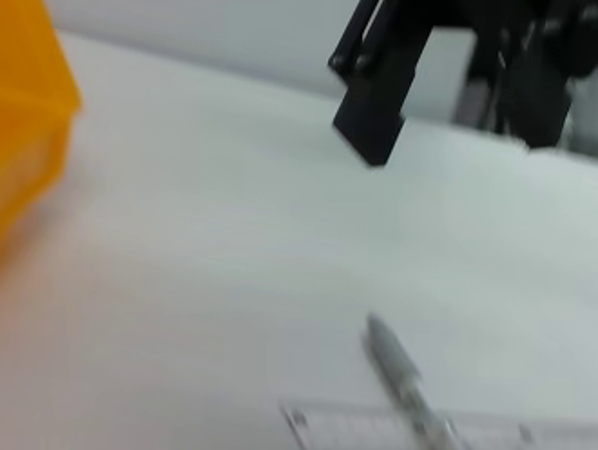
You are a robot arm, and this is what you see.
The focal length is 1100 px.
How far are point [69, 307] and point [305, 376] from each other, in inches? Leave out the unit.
4.0
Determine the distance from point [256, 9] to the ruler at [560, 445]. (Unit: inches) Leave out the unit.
17.9
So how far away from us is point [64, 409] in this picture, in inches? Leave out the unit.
15.8
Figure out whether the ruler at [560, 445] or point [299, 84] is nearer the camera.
ruler at [560, 445]
